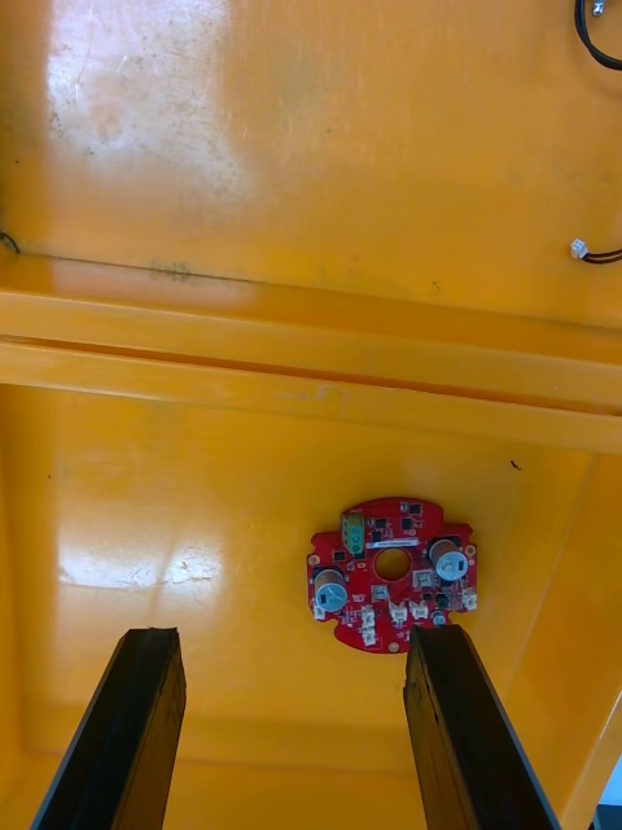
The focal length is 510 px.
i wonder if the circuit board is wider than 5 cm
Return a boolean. true
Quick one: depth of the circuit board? Looks like 28.0 cm.
